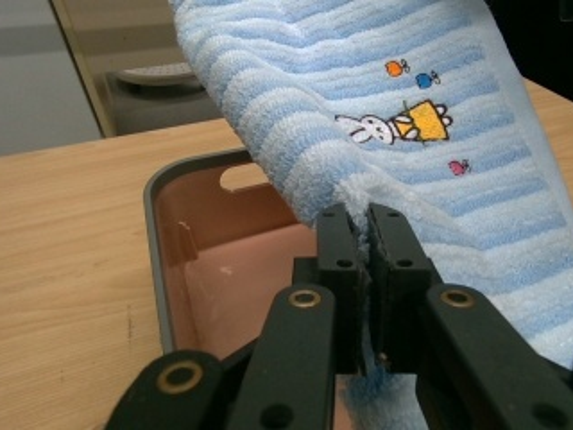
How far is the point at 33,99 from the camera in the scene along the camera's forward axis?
1.243m

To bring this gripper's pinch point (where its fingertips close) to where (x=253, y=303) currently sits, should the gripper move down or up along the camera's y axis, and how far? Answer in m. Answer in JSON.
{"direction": "down", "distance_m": 0.061}

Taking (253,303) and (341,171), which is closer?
(341,171)

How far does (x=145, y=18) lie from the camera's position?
1.252 meters

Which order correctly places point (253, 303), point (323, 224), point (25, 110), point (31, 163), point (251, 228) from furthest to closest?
point (25, 110)
point (31, 163)
point (251, 228)
point (253, 303)
point (323, 224)

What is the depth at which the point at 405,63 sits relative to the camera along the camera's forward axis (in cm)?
18.7

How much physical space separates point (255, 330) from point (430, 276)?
0.748ft

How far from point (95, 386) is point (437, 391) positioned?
0.258m

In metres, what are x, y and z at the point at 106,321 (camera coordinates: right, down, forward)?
(-0.133, 0.079, 0.298)

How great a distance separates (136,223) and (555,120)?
1.823 feet

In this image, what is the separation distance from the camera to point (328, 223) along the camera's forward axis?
0.096m

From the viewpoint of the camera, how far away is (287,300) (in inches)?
2.74

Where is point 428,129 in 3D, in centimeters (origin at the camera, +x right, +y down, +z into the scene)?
(6.6, -4.0, 17.6)

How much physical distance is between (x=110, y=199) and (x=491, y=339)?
0.405 meters

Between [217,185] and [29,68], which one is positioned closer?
[217,185]

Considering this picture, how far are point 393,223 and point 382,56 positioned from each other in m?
0.127

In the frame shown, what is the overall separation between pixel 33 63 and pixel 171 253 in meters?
1.209

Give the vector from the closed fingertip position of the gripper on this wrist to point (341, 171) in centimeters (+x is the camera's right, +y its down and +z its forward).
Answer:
(-0.2, -2.1, 0.5)

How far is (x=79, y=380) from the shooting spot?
0.265 metres

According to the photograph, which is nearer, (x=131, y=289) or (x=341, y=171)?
(x=341, y=171)

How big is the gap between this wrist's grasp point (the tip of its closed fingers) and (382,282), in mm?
32

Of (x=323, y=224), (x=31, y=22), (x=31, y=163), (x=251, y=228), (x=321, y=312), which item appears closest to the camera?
(x=321, y=312)

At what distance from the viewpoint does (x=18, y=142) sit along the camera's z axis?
1.301 metres

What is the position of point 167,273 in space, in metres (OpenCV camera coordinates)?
(-0.070, 0.035, 0.236)

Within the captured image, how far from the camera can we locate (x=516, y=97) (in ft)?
0.571

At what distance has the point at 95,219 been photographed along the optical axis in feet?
1.253

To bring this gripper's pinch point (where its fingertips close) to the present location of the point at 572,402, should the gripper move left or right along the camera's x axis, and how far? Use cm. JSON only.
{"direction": "right", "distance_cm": 1.7}
